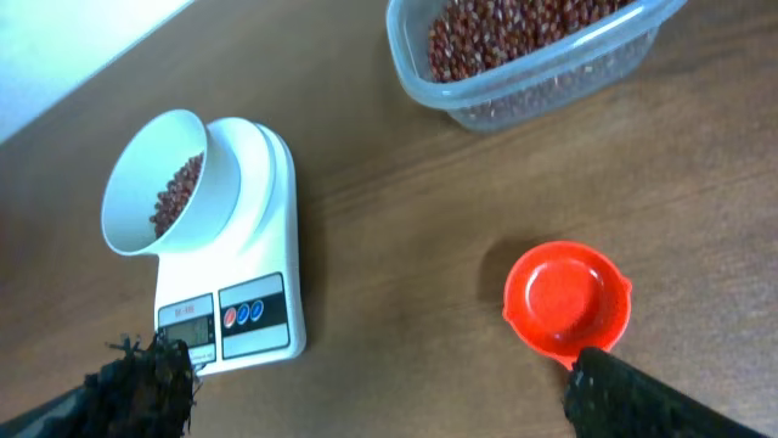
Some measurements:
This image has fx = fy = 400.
Input: tcp to the bowl at x=174, y=138 along the approach axis, how far
Use inches. A rough figure will do.
Output: approx. 10 inches
Input: Which way is the bowl at x=174, y=138 from the fingertips, left or right, and how far (inches)? A rough figure will do.
Output: left 7 inches
Input: How much distance separates the camera from the orange scoop (inches)? A rough figure will do.
Output: approx. 8 inches
